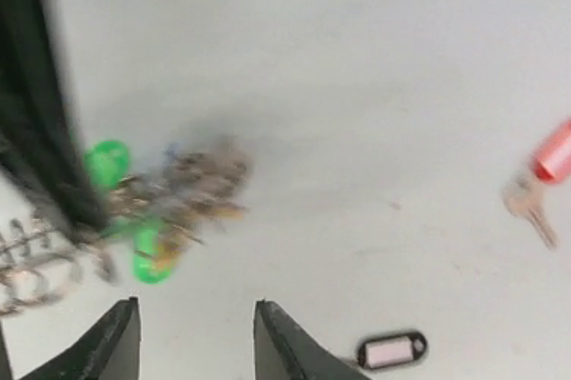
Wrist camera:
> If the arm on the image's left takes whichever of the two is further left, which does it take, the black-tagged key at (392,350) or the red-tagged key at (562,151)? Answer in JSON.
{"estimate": "the black-tagged key"}
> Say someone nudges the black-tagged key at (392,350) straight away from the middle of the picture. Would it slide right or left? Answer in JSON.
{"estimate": "right"}
